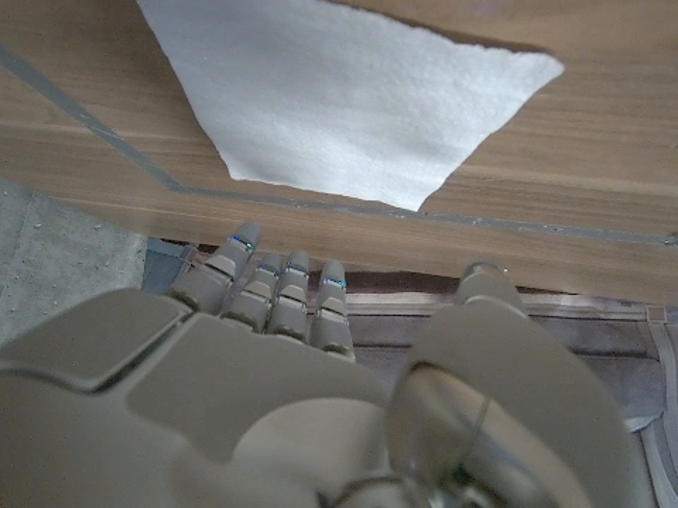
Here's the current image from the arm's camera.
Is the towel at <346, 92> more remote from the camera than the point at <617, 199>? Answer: nope
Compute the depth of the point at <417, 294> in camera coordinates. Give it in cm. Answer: 55.2 cm
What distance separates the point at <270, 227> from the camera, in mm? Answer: 389 mm
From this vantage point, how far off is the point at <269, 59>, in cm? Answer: 13.4 cm
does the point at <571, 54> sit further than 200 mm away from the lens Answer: nope
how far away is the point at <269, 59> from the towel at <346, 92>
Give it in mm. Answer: 35 mm
